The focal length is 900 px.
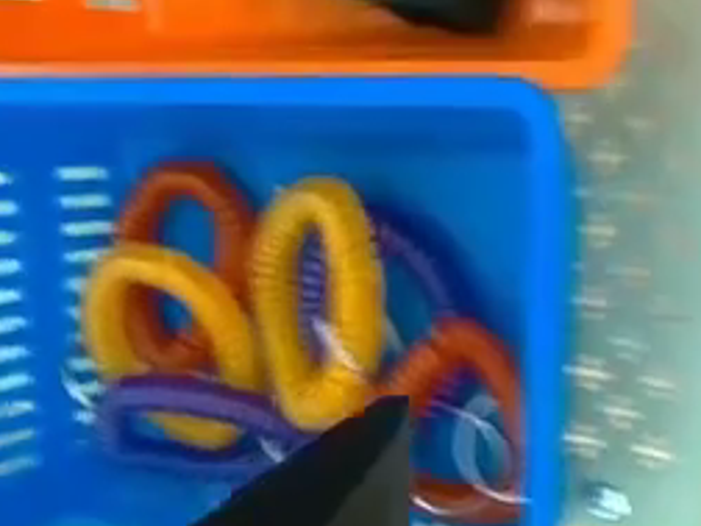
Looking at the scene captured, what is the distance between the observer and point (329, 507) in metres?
0.076

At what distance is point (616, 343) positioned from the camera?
0.333 m

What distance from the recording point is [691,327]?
1.041 ft

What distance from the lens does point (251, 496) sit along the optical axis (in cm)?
7.8

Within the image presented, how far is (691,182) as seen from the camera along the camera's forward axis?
0.313 m

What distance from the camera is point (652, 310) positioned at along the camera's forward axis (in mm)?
325
